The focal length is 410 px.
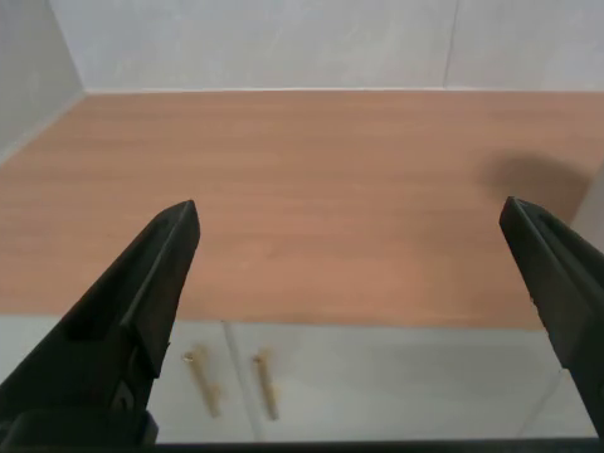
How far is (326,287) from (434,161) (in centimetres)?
31.3

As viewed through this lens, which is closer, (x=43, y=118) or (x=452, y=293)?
(x=452, y=293)

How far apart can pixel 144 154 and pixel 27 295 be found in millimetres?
322

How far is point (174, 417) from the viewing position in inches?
25.17

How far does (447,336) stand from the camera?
40.5 cm

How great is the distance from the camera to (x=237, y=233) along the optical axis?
52.7cm

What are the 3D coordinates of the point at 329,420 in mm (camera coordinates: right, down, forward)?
(41, 295, 609)

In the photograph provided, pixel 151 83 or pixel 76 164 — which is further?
pixel 151 83

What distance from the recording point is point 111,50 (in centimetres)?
88.3

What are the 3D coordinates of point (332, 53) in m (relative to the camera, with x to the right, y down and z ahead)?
(0.064, -0.358, 0.837)

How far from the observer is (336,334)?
40.8 centimetres

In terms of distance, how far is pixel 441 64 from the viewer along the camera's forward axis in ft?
2.723

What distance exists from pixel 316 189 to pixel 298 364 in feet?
0.808

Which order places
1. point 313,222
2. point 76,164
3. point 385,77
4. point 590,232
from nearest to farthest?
1. point 590,232
2. point 313,222
3. point 76,164
4. point 385,77

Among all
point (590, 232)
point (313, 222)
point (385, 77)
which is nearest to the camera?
point (590, 232)

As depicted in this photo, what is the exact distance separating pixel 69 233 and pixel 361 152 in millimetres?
446

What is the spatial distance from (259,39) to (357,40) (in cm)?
20.0

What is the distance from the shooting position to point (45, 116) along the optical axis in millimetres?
812

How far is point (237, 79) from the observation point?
0.896 metres

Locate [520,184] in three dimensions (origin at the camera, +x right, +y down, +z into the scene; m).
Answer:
(0.317, -0.062, 0.572)

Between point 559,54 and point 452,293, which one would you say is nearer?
point 452,293

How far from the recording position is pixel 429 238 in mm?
493

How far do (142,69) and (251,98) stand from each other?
0.249m
